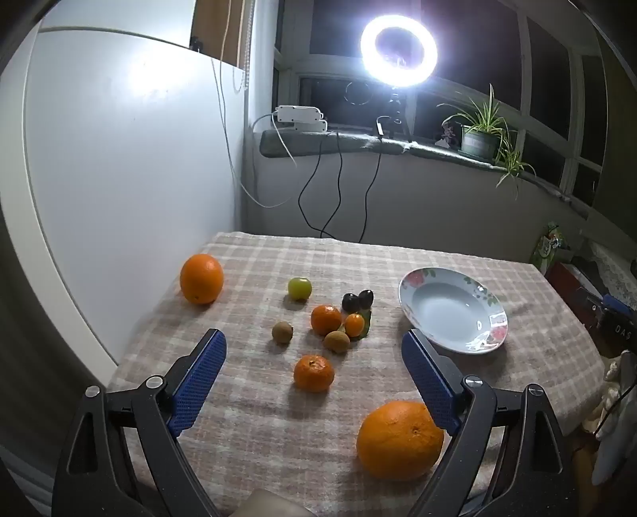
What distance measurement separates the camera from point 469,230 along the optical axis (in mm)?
726

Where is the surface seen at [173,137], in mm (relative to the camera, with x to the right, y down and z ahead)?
(-230, -208, 313)

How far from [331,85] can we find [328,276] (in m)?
1.30

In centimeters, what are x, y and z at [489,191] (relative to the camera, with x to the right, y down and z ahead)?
(59.2, -24.7, 64.1)

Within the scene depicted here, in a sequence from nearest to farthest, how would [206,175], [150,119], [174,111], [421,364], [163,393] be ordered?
[163,393], [421,364], [150,119], [174,111], [206,175]

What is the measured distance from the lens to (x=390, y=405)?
0.544 ft

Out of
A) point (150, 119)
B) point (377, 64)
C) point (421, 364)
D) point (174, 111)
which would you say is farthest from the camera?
point (377, 64)

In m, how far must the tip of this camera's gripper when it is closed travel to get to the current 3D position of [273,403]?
0.13

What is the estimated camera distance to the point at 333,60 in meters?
1.02

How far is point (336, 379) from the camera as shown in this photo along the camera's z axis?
0.24 metres

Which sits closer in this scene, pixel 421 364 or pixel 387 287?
pixel 421 364

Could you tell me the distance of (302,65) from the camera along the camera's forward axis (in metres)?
1.03

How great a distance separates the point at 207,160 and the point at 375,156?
0.45m

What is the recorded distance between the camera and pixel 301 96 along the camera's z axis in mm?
1188

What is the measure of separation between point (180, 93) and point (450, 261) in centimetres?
59.9

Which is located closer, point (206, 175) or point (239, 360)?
point (239, 360)

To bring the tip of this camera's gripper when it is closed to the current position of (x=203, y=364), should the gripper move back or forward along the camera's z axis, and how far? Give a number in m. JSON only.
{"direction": "back", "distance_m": 0.046}

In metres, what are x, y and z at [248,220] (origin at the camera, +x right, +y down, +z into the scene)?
(-0.213, -0.142, 0.770)

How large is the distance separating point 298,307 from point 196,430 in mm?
206

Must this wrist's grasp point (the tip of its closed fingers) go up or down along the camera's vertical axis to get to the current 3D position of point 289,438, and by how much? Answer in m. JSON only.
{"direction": "down", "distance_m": 0.121}

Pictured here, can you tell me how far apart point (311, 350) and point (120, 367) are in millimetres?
242

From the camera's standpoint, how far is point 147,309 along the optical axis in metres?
0.30

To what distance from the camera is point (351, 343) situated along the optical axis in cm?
27.8

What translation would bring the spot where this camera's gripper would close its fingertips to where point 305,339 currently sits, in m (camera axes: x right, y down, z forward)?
(-0.009, 0.055, 0.151)

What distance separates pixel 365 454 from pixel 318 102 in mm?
1530

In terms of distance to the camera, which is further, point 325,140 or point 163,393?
point 325,140

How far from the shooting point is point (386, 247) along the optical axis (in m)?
0.48
